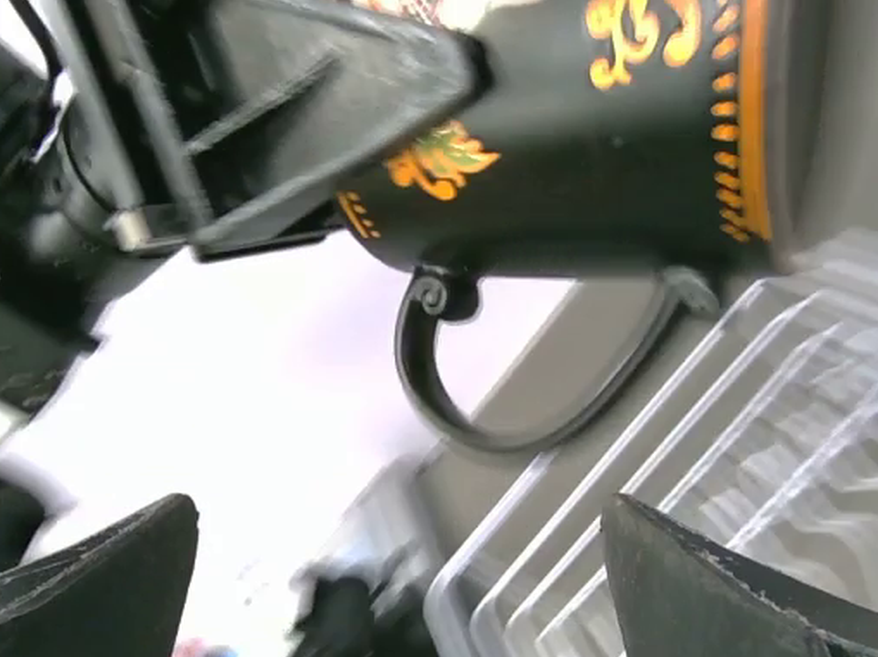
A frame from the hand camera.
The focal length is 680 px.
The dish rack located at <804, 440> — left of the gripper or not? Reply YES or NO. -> NO.
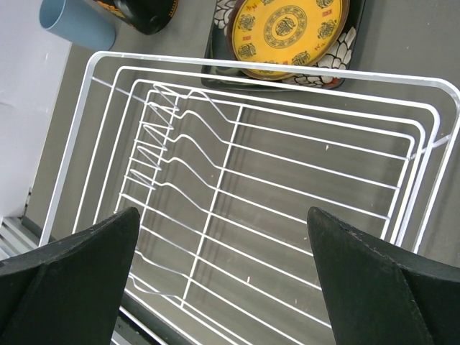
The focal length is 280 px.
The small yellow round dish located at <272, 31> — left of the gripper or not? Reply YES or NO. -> NO.
